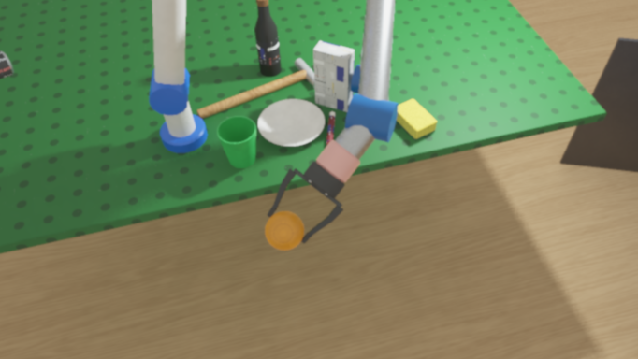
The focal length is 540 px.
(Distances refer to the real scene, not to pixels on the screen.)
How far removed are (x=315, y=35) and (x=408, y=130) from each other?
1.578ft

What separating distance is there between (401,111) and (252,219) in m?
1.061

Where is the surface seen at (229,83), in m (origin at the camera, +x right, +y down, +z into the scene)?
(-0.244, -0.264, 1.491)

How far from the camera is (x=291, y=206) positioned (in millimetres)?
2271

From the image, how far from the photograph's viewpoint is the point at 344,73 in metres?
1.311

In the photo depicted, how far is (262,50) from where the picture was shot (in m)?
1.438

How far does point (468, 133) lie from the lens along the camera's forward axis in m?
1.349

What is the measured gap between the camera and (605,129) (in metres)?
2.173

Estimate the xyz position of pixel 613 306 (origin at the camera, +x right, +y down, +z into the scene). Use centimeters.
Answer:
(107.9, 46.4, 193.9)

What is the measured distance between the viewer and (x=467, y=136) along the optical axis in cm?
134.1

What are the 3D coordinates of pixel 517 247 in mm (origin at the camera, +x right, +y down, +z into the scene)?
(788, 268, 2109)

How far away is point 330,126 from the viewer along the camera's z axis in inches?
53.34

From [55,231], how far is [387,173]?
1465 mm

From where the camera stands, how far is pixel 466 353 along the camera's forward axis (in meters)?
1.850

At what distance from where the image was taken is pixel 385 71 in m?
0.928
